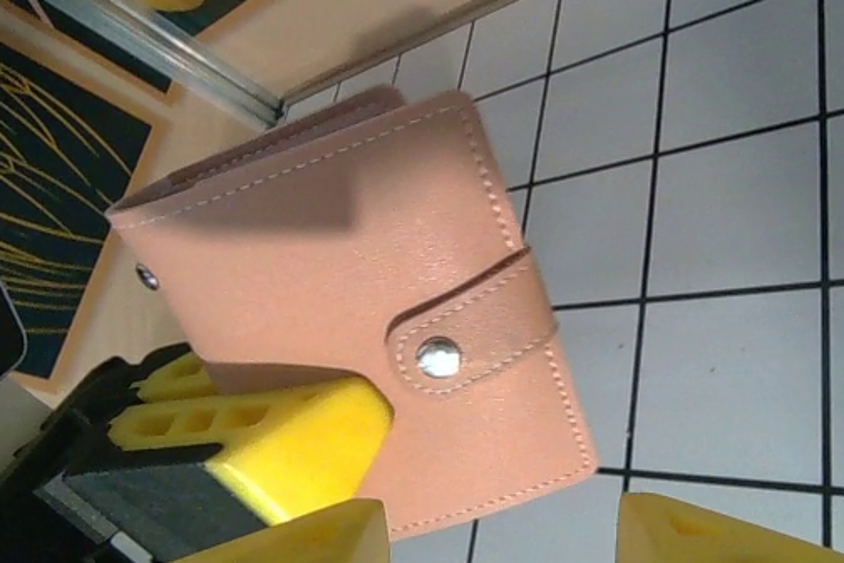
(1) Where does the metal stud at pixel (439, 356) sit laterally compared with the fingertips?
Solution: 0.012 m to the left
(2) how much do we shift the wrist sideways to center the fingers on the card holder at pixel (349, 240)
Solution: 0.030 m to the left
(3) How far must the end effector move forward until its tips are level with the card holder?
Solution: About 0.059 m
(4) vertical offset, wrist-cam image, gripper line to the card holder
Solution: 0.020 m up
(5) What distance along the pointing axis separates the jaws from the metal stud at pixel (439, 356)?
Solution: About 0.057 m
